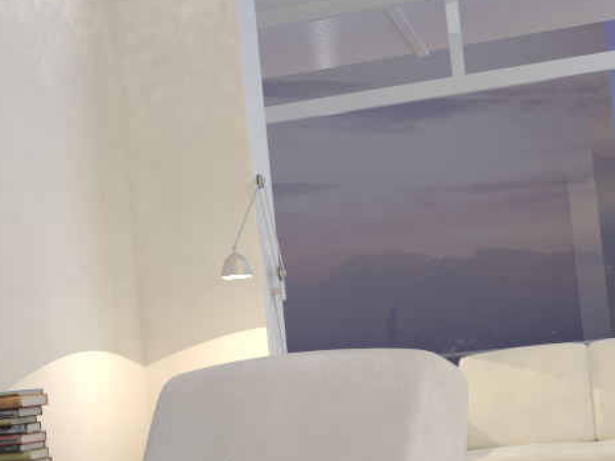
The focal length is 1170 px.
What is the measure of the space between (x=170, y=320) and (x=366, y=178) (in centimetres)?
779

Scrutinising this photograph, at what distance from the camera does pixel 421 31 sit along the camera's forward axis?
964 centimetres

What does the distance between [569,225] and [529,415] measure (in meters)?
9.59

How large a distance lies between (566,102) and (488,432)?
11.1 feet

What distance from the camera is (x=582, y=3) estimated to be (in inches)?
368

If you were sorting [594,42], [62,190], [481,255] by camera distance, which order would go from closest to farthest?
[62,190], [481,255], [594,42]

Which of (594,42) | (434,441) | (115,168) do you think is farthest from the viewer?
(594,42)

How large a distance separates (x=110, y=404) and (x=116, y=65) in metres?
1.89

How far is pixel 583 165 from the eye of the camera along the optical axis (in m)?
8.34

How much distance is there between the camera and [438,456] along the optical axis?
1974 mm

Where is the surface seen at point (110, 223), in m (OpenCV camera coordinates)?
(-1.03, -0.03, 6.09)

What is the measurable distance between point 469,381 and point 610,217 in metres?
2.83

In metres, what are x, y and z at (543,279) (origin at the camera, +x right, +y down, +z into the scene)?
(2.94, 0.62, 14.69)

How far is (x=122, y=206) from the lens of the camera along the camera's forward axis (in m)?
6.28

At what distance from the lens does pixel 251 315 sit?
20.1 ft

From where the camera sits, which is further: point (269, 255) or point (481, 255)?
point (481, 255)

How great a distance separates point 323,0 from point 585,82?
2.02 m

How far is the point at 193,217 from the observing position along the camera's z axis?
628 cm

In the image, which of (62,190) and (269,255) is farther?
(269,255)

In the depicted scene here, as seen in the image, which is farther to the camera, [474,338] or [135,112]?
[474,338]

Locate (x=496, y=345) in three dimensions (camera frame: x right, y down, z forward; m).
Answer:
(2.31, 1.40, 14.25)

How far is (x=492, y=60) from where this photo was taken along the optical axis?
1537 centimetres

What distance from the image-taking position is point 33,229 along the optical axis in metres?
5.27
